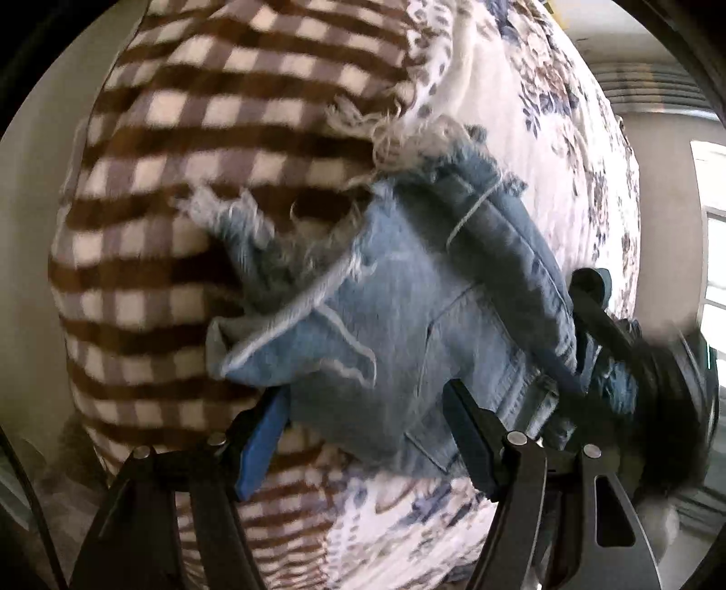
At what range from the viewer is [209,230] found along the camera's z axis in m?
0.09

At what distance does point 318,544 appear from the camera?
17.5 centimetres

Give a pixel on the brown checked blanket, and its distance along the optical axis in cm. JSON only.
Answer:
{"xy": [218, 150], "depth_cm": 8.6}

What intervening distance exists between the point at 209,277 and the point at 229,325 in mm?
22

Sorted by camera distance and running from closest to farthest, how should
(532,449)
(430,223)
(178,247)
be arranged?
(532,449)
(178,247)
(430,223)

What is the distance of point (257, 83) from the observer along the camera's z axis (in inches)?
3.24

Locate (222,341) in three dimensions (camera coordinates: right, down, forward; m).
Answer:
(-0.053, 0.012, 0.096)

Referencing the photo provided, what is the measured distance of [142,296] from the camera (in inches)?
3.40

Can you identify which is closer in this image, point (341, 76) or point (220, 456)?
point (220, 456)

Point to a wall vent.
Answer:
(654,91)

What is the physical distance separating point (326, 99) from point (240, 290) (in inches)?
3.72

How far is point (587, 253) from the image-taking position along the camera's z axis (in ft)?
0.96

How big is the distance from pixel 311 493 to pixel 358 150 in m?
0.20

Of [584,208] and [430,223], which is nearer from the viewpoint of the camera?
[430,223]

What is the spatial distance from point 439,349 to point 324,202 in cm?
9.1

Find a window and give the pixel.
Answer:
(713, 254)

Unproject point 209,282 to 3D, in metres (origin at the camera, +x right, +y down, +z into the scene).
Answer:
(-0.062, -0.011, 0.100)

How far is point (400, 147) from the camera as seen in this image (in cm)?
11.6

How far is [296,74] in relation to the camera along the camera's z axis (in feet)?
0.29

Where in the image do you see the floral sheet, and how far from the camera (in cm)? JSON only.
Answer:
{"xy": [567, 150], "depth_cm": 22.3}

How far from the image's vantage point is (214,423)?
116 mm
